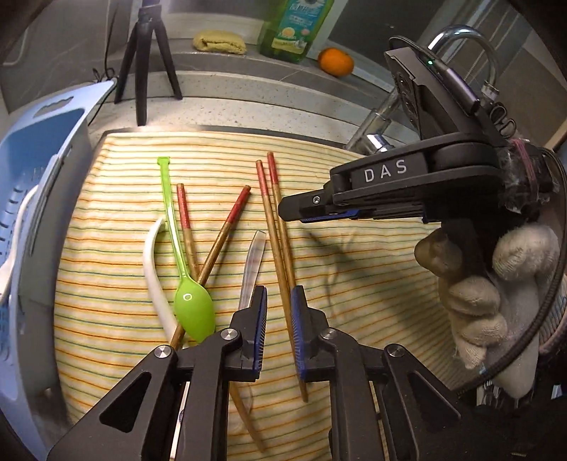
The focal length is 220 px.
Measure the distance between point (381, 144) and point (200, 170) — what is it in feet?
0.843

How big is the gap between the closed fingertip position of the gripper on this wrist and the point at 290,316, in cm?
3.6

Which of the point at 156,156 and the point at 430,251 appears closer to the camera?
the point at 430,251

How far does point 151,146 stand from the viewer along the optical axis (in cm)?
18.4

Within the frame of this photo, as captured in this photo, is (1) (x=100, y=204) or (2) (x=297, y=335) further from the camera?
(1) (x=100, y=204)

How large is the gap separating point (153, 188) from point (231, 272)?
0.101 meters

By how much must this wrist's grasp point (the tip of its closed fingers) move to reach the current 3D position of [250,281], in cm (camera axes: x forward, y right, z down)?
(2.8, -2.1, -0.1)

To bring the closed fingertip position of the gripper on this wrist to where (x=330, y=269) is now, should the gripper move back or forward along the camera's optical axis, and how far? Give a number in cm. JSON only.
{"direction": "forward", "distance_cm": 5.6}

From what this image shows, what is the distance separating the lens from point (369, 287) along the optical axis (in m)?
0.189

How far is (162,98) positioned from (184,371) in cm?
39.6

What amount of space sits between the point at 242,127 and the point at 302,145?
0.110 metres

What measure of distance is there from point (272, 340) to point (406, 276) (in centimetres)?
16.5

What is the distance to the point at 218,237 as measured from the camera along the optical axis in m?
0.159

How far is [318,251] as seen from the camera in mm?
191

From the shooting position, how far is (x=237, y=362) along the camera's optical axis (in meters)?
0.067

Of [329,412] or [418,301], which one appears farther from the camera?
[418,301]

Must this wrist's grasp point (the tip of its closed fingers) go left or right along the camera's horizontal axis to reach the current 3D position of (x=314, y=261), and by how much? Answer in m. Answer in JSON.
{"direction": "right", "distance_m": 0.031}

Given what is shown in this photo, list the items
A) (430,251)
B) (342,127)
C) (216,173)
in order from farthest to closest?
(342,127)
(216,173)
(430,251)

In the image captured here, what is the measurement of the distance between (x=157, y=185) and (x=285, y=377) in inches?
7.38

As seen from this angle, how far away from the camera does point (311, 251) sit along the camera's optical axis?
189 mm

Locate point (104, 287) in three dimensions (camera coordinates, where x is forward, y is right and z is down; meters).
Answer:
(0.117, -0.126, 0.037)

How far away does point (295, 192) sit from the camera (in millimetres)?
216

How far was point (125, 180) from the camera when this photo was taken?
0.159 m

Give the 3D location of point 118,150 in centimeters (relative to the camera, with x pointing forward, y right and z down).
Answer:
(16.8, -16.6, -8.8)

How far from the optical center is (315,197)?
0.132 meters

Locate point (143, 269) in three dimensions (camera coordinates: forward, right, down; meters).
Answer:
(0.135, -0.098, 0.025)

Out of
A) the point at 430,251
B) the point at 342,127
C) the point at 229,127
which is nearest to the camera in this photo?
the point at 430,251
